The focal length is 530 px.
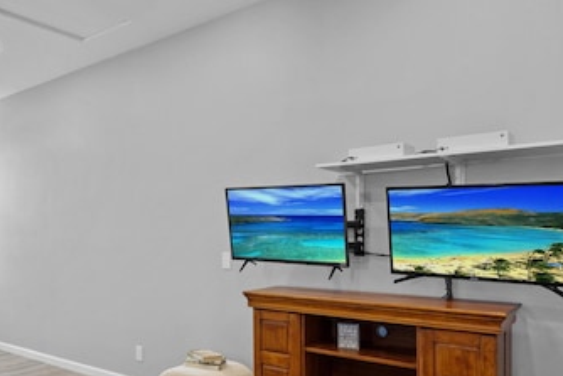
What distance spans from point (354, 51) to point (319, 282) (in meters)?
1.37

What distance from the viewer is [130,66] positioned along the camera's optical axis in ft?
14.2

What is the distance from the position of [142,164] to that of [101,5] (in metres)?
1.21

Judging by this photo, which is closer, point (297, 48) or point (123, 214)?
point (297, 48)

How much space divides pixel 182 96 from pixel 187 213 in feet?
2.85

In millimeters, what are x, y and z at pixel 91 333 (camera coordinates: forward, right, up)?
(4435, -1681, -1283)

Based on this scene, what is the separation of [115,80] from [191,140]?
3.47ft

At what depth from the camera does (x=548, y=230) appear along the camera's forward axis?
240 cm

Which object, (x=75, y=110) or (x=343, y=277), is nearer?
(x=343, y=277)

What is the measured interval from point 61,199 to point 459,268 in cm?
359

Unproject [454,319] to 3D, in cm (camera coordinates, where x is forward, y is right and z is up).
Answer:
(244, 74, -58)

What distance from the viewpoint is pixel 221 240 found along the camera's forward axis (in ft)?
12.2

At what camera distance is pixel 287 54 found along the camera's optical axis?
11.6ft

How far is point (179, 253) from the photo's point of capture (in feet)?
12.8

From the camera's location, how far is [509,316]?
2.51 meters

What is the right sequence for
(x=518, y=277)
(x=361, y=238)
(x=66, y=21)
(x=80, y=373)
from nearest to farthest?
1. (x=518, y=277)
2. (x=361, y=238)
3. (x=66, y=21)
4. (x=80, y=373)

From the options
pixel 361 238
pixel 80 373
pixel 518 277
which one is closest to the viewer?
pixel 518 277

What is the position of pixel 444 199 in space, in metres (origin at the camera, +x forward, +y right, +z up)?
(2.64, 0.74, -0.07)

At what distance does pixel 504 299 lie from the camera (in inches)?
108

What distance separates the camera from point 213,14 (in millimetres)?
3788

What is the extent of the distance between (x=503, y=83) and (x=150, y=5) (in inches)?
85.6

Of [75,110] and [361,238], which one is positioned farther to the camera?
[75,110]

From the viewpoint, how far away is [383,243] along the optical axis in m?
3.07
